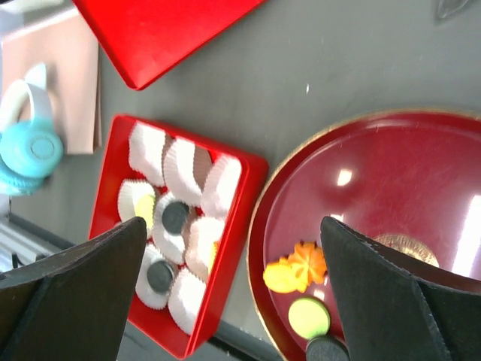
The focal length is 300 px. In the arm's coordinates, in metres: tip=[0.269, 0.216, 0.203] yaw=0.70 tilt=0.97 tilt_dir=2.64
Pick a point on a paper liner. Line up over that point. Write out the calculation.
Paper liner: pixel (188, 291)
Where the gripper would land: (318, 202)
Offset right in the picture ≈ -0.166 m
Offset up in the picture ≈ -0.122 m
Picture right, in the arm's axes = (cos(yaw), sin(yaw)) = (cos(0.70), sin(0.70)) = (0.765, 0.644)
Picture up, in the arm's axes = (-sin(yaw), cos(yaw)) = (-0.644, 0.765)
Move = offset right · picture right + offset up · picture up = -0.166 · (0.765, 0.644) + (-0.122) · (-0.644, 0.765) = (-0.048, -0.200) m
New position = tip + move = (0.269, 0.216) + (-0.048, -0.200) = (0.221, 0.016) m
Distance to move = √((-0.048)² + (-0.200)²) = 0.206 m
Lined up already (within 0.02 m)? 0.206 ≥ 0.02, so no
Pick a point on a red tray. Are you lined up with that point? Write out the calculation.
Red tray: pixel (158, 323)
Where the gripper would land: (318, 202)
Offset right in the picture ≈ -0.198 m
Offset up in the picture ≈ -0.163 m
Picture right, in the arm's axes = (cos(yaw), sin(yaw)) = (cos(0.70), sin(0.70)) = (0.765, 0.644)
Picture up, in the arm's axes = (-sin(yaw), cos(yaw)) = (-0.644, 0.765)
Move = offset right · picture right + offset up · picture up = -0.198 · (0.765, 0.644) + (-0.163) · (-0.644, 0.765) = (-0.046, -0.252) m
New position = tip + move = (0.269, 0.216) + (-0.046, -0.252) = (0.223, -0.036) m
Distance to move = √((-0.046)² + (-0.252)²) = 0.256 m
Lined up (within 0.02 m)? 0.256 ≥ 0.02, so no
